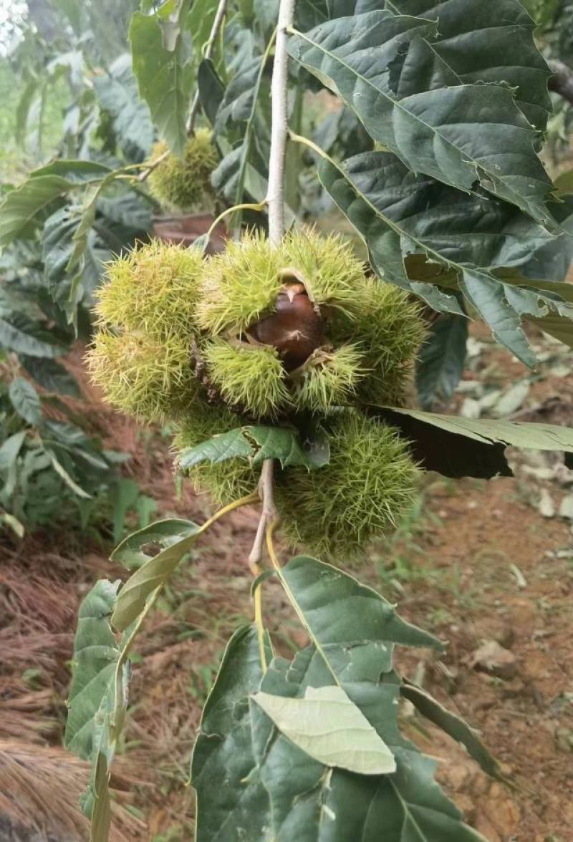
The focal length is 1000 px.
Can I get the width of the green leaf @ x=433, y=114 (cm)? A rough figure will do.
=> 6 centimetres.
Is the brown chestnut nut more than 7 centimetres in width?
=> No.
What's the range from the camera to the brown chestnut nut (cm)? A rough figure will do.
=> 33 centimetres.
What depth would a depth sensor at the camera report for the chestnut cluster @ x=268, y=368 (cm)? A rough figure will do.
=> 32 centimetres.
